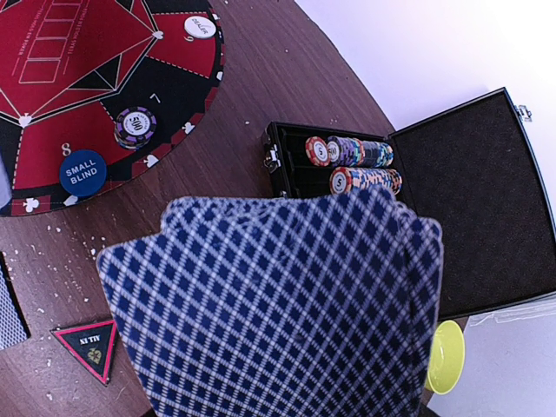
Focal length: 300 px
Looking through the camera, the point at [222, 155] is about 0.323m away.
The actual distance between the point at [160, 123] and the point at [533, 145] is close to 0.553m.
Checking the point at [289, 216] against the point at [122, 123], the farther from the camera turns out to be the point at [122, 123].
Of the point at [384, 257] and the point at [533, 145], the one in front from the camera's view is the point at [384, 257].
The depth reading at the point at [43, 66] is 0.234m.
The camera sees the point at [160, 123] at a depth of 0.294m.
